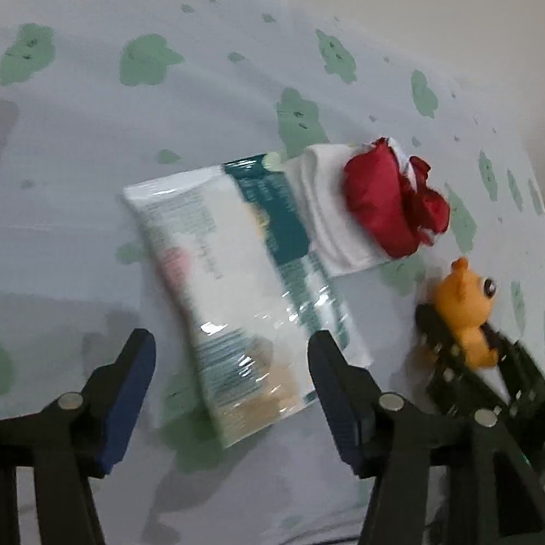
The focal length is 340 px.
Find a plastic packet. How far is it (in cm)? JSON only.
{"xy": [225, 231], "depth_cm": 16.1}
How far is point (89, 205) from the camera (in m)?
0.17
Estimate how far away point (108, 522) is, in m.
0.12
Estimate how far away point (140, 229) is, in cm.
17.2
